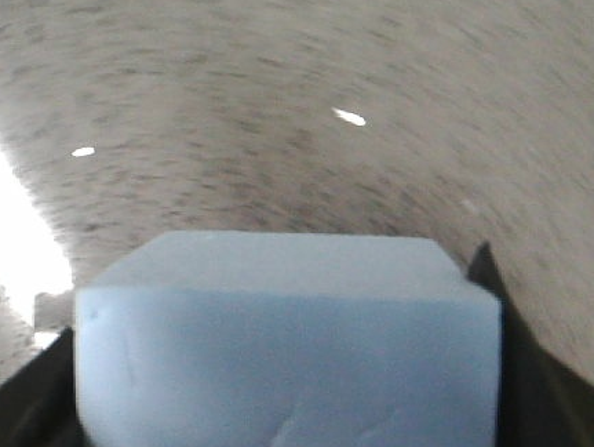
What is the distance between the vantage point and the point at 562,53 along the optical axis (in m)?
0.247

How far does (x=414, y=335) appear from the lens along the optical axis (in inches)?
3.98

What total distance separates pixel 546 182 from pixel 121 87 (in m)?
0.152

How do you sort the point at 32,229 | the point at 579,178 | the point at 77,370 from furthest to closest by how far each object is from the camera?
the point at 579,178 > the point at 32,229 > the point at 77,370

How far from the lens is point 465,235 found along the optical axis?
241 mm

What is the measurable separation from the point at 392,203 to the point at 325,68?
0.052 meters

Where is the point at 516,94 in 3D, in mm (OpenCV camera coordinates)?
(78, -46, 244)

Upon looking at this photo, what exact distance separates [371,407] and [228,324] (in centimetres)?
2.5

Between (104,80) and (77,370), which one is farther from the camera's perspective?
(104,80)

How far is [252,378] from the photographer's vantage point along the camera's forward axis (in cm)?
10.1

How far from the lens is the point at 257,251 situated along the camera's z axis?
0.128m

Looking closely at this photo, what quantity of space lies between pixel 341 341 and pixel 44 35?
157 mm

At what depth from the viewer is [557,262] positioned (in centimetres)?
24.9

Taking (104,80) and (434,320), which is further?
(104,80)

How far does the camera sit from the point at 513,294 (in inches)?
9.66

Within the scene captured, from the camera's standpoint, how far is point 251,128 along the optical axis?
8.75 inches

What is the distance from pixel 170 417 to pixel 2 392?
2.4 centimetres

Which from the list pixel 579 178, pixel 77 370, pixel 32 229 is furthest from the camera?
pixel 579 178

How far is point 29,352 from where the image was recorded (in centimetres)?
21.0

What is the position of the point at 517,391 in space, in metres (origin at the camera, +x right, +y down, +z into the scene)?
(0.028, 0.021, 0.089)

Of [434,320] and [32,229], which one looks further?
[32,229]

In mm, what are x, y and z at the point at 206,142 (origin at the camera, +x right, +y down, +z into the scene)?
(-30, -26, 219)

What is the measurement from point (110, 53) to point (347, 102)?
8.0 cm
